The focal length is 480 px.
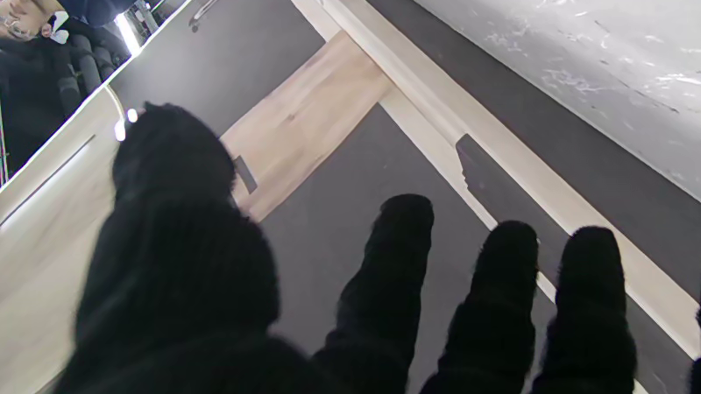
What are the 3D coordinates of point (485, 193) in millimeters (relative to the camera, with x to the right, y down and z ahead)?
(160, -4, 545)

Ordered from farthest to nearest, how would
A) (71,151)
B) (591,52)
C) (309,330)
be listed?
(71,151)
(309,330)
(591,52)

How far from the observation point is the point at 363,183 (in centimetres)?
64.8

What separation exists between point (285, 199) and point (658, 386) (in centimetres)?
50.4

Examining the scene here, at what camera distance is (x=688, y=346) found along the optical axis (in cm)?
35.0

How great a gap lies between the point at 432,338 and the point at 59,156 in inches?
32.00

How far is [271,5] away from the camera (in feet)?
3.003

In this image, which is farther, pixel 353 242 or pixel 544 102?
pixel 353 242

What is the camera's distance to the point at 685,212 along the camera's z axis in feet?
1.223

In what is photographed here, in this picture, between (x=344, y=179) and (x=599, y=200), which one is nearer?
(x=599, y=200)

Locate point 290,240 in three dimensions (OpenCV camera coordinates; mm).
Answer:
(-78, 58, 672)

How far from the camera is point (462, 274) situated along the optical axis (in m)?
0.533

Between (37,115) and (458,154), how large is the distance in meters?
2.303

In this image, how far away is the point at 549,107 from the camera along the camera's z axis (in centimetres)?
45.9

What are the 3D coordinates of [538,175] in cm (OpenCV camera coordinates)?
(19.7, -2.3, 47.9)

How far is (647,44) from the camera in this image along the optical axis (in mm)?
250

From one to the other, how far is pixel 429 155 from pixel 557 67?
9.78 inches

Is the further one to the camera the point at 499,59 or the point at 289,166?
the point at 289,166

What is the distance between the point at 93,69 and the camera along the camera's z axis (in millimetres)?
2627

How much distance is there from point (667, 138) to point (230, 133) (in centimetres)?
66.6

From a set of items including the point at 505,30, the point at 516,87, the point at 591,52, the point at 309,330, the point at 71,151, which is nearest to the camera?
the point at 591,52

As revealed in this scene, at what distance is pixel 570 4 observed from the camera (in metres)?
0.285

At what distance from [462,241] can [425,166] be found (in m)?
0.113
